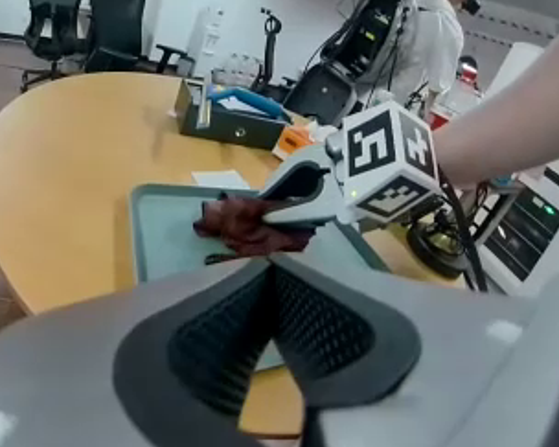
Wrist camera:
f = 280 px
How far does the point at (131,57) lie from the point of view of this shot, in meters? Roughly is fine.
1.13
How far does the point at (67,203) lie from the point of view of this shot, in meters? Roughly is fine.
0.26
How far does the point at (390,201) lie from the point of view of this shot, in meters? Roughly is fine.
0.27
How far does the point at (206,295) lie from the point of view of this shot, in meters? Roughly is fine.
0.08
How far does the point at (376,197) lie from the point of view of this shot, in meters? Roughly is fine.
0.26
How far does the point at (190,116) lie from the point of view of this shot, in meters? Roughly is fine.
0.50
